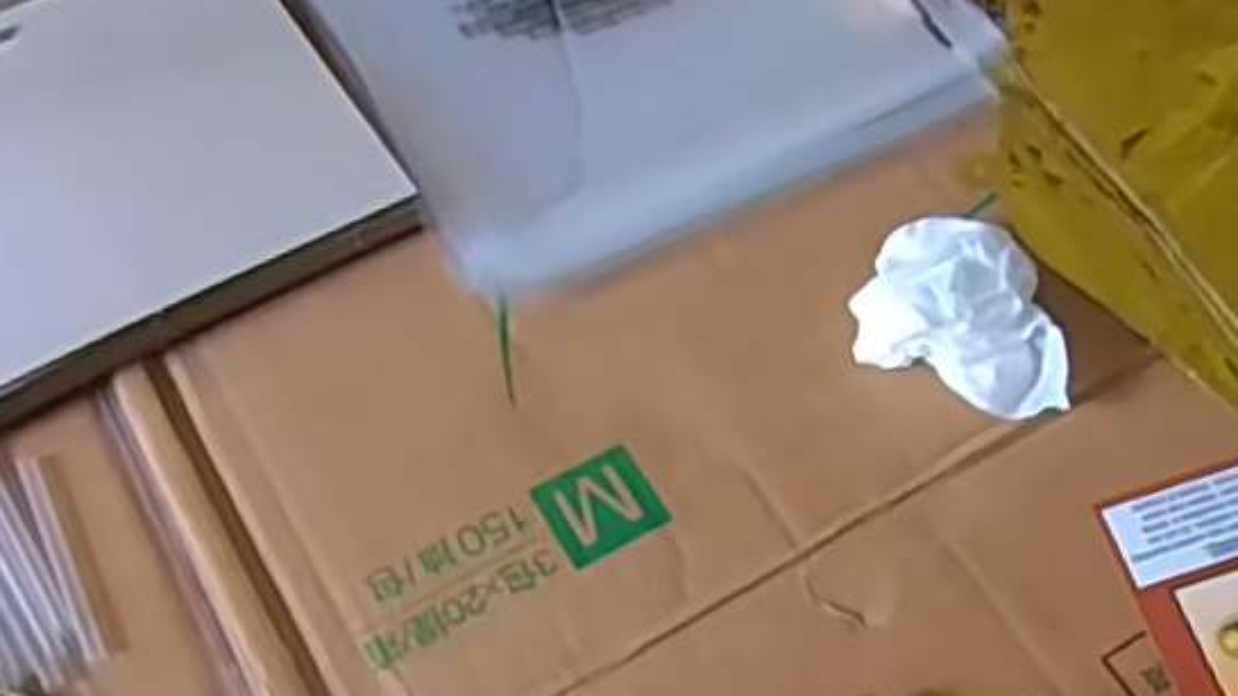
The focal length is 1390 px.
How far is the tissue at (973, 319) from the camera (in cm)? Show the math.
Edge pixels: (852, 346), (1067, 346)
Physical size ≈ 6.9 cm
Apparent size = 1067 - 852 = 215 px
Depth = focal length × physical size / apparent size = 1390 × 6.9 / 215 = 44.6 cm
